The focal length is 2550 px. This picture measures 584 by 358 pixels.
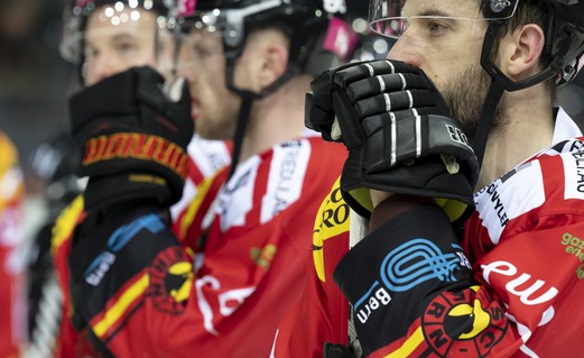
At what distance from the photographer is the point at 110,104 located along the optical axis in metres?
4.18

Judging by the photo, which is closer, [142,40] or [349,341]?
[349,341]

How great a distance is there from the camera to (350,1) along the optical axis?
11.9m

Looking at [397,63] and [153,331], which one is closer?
[397,63]

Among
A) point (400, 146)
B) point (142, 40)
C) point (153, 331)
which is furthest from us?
point (142, 40)

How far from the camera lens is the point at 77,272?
4.08 metres

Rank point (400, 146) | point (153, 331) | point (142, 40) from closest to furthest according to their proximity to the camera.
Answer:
point (400, 146) < point (153, 331) < point (142, 40)

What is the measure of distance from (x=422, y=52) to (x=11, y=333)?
584 cm

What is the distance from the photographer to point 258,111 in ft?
14.4

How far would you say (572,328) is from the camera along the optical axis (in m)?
2.73

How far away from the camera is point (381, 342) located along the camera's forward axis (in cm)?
278

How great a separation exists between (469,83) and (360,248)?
37 centimetres

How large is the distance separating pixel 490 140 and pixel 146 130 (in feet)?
3.32

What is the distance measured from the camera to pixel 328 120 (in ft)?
9.83

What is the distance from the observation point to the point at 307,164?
13.2 ft

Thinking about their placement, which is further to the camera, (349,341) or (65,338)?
(65,338)

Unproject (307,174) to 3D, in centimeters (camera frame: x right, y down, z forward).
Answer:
(2, -1, 402)

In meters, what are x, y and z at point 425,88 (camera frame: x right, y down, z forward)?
(0.15, -0.10, 2.92)

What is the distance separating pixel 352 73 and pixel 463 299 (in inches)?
12.0

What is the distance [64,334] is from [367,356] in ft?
7.56

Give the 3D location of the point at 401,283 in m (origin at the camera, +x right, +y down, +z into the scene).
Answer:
(0.12, 0.11, 2.76)

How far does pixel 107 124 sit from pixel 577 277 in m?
1.55

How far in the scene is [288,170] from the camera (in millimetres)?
4043
